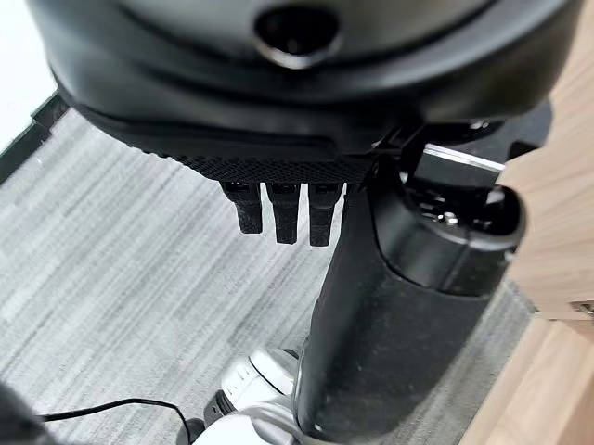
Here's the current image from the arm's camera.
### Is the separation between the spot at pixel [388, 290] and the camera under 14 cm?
yes

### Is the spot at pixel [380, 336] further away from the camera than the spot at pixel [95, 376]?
no

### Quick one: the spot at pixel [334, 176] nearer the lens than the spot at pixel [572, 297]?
yes

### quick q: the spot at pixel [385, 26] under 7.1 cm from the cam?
yes

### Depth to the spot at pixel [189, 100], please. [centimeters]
around 5.0 cm

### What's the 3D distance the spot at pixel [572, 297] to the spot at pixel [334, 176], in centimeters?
around 58.8 cm

